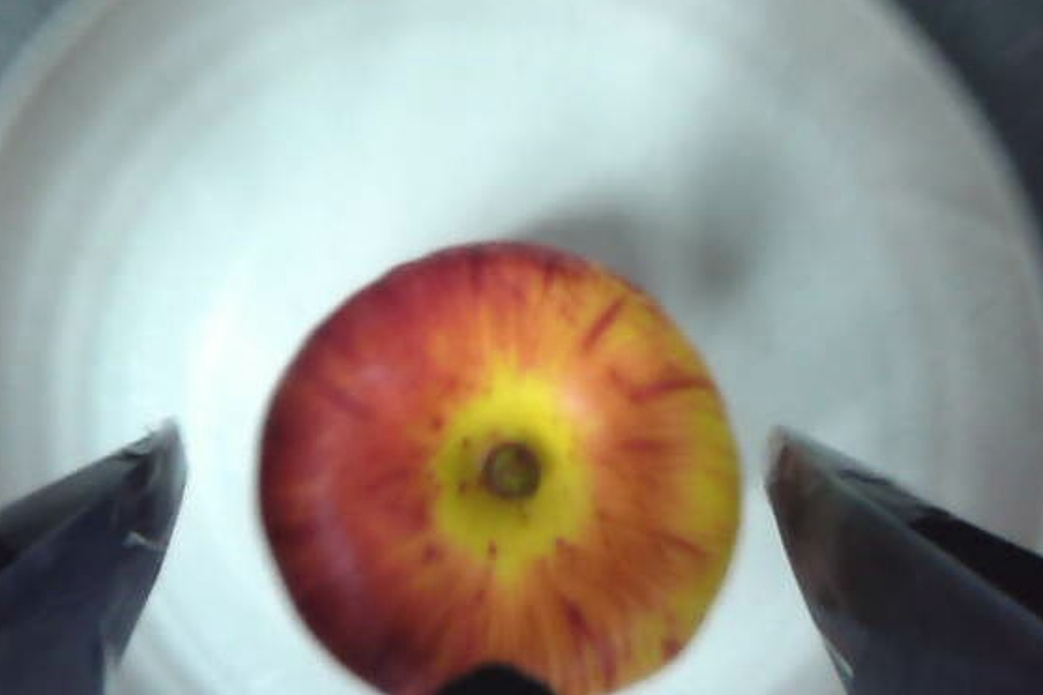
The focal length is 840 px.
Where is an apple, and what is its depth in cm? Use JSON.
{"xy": [502, 476], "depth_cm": 10.4}
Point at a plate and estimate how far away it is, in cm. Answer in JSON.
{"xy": [94, 178], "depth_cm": 15.8}
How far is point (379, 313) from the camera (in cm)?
10.6
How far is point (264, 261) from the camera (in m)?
0.167
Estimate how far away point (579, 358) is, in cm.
10.3
